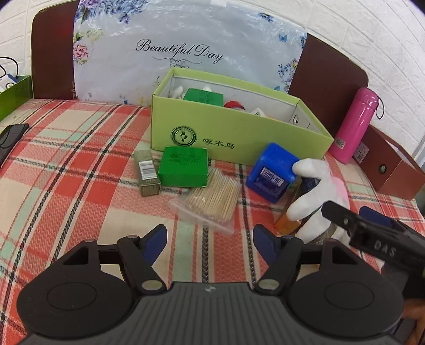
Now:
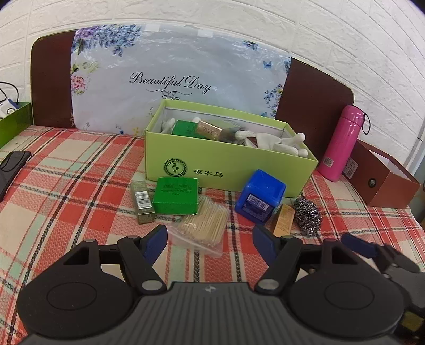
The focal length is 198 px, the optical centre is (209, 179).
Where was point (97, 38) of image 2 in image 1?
[102, 6]
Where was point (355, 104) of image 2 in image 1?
[369, 87]
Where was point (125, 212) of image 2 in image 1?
[127, 183]
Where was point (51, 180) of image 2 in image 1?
[48, 152]
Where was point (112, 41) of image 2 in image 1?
[118, 8]
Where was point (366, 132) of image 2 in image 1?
[379, 116]
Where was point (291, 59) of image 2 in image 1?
[307, 34]
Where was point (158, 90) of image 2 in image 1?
[166, 58]
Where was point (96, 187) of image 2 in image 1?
[97, 157]
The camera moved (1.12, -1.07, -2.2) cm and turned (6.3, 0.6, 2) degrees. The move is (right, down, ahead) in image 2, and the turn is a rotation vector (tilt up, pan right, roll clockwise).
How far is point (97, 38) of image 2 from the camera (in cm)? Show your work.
Match in image 1: (102, 6)
Lens distortion: too large to triangulate
Depth by eye ≈ 28.6 cm
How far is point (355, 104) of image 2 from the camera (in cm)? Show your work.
Match in image 1: (369, 87)
Lens distortion: too large to triangulate
Depth by eye ≈ 40.7 cm
